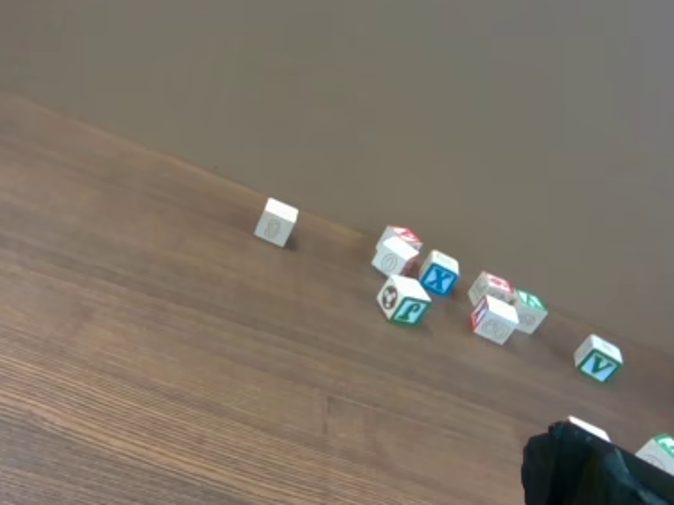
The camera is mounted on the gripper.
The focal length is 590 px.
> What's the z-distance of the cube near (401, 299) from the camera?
499 mm
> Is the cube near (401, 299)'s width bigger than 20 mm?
yes
